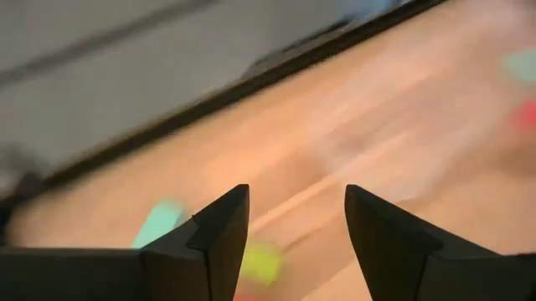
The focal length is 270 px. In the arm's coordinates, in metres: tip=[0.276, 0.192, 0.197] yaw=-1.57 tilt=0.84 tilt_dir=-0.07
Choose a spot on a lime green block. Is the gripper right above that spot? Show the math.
Lime green block: pixel (263, 259)
Spot straight below the gripper: (264, 259)
Error right in the image ≈ -0.002 m
Error up in the image ≈ 0.000 m
Image right, in the arm's axes = (cos(yaw), sin(yaw)) = (cos(-1.57), sin(-1.57)) = (0.001, -1.000)
Image up, in the arm's axes = (-sin(yaw), cos(yaw)) = (1.000, 0.001)
Move = error right × image right + error up × image up = -0.002 × (0.001, -1.000) + 0.000 × (1.000, 0.001) = (0.000, 0.002) m
Goal = tip + move = (0.276, 0.192) + (0.000, 0.002) = (0.276, 0.194) m
Length of the move = √(0.000² + 0.002²) = 0.002 m
Lined up (within 0.02 m)? 0.002 < 0.02, so yes
